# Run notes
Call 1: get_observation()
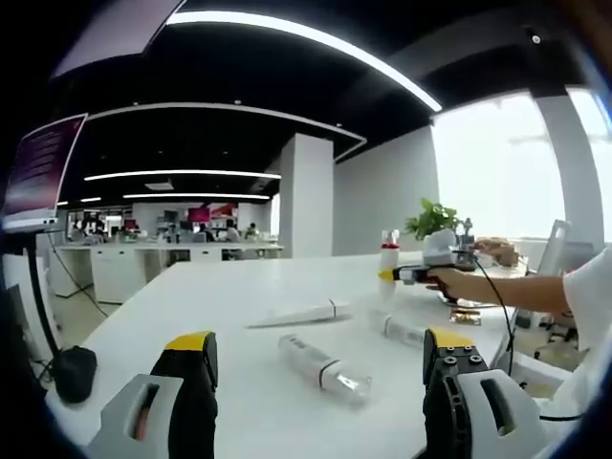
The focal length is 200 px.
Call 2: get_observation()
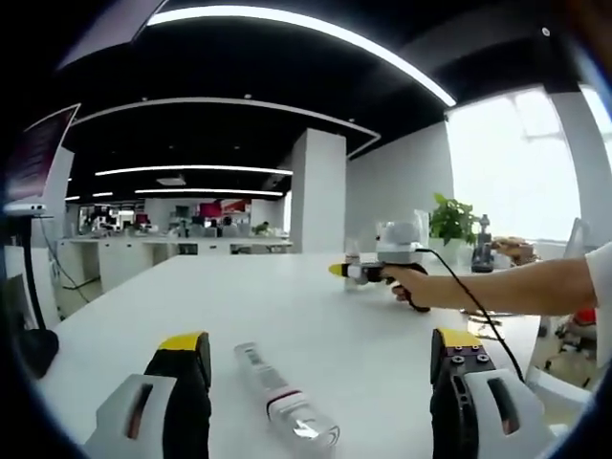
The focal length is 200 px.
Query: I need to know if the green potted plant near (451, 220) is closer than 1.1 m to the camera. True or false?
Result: True.
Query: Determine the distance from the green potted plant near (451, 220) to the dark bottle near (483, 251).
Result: The distance is about 0.24 m.
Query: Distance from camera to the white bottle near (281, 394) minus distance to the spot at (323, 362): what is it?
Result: I'd say -0.08 m.
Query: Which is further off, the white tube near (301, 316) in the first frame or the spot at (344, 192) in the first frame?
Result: The spot at (344, 192) in the first frame, I'd say.
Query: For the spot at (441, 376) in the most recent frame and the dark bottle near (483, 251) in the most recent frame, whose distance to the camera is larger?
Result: The dark bottle near (483, 251) in the most recent frame is further away.
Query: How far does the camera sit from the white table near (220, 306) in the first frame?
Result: I'd estimate 0.38 m.
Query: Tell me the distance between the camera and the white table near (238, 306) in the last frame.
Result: Somewhere near 0.33 m.
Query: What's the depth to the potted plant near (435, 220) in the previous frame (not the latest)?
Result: Somewhere near 0.99 m.
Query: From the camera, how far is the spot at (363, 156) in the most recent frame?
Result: Its depth is about 3.76 m.
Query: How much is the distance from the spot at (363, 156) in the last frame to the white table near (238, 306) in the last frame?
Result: It's about 4.04 m.
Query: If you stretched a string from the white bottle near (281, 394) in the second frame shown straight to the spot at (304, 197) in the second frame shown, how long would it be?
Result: My estimate is 2.87 m.
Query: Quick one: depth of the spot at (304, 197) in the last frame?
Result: Its depth is about 2.88 m.
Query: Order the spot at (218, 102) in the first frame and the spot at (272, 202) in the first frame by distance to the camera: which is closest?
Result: the spot at (218, 102) in the first frame
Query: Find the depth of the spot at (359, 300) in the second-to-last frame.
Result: Roughly 0.45 m.
